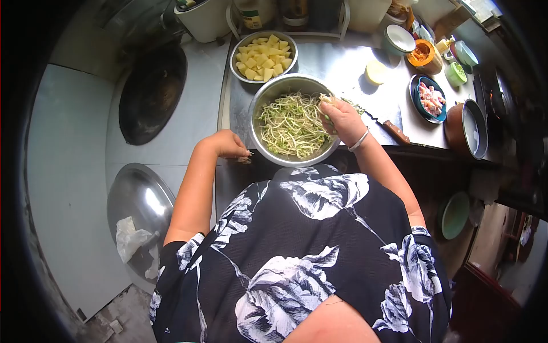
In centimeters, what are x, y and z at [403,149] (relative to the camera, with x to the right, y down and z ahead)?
(95.4, -23.0, 120.1)

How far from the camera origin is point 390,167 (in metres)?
0.301

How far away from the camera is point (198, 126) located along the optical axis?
0.506 metres

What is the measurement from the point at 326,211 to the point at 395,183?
0.178m

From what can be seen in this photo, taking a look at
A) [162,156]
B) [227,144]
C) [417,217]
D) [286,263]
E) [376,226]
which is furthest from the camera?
[162,156]

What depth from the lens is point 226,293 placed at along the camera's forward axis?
140 millimetres

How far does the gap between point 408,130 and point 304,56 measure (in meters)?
1.405

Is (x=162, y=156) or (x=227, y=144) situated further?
(x=162, y=156)

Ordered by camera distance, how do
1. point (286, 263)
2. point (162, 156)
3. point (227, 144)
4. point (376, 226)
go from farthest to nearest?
point (162, 156) → point (227, 144) → point (376, 226) → point (286, 263)

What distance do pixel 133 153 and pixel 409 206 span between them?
930mm

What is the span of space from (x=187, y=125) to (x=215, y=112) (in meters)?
0.109

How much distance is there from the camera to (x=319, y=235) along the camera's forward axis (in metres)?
0.192

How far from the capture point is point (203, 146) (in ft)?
1.063

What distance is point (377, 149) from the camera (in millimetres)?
305

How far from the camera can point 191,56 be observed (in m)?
0.473

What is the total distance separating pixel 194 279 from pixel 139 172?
600 mm

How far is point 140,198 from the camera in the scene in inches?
18.07

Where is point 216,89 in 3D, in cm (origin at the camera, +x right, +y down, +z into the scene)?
(-23.3, -29.0, 49.8)

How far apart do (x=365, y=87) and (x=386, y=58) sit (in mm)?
176

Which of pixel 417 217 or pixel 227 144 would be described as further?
pixel 227 144

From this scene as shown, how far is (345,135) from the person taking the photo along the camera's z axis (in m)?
0.310

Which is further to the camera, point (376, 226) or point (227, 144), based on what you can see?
point (227, 144)

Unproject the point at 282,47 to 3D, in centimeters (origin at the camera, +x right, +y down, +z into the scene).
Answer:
(-1.4, -42.5, 46.2)
